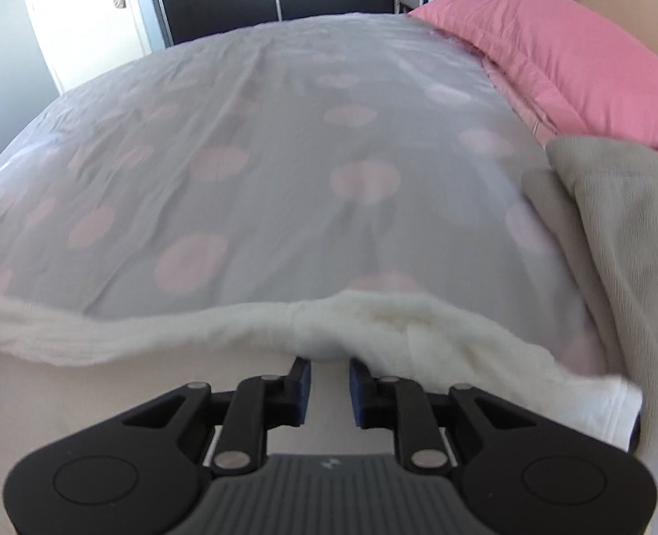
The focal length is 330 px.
what is distance of the pink pillow @ column 562, row 58 to the camera
Answer in a sentence. Answer: From where the picture was taken, the pink pillow @ column 562, row 58 is about 360 millimetres away.
between pixel column 366, row 232 and pixel column 526, row 312 which is further from camera
Answer in a sentence. Answer: In this photo, of pixel column 366, row 232 and pixel column 526, row 312, the more distant one is pixel column 366, row 232.
In this image, is pixel column 371, row 190 over 500 millimetres away from the camera? Answer yes or no. Answer: No.
Which one is more in the foreground, pixel column 188, row 60 or pixel column 370, row 205? Answer in a sentence. Answer: In the depth comparison of pixel column 188, row 60 and pixel column 370, row 205, the closer one is pixel column 370, row 205.
Determine whether pixel column 566, row 346 is positioned at a distance of less than 100 millimetres from the camera. Answer yes or no. Answer: No.
Is pixel column 300, row 29 at less than 600 millimetres from the camera? Answer yes or no. Answer: No.
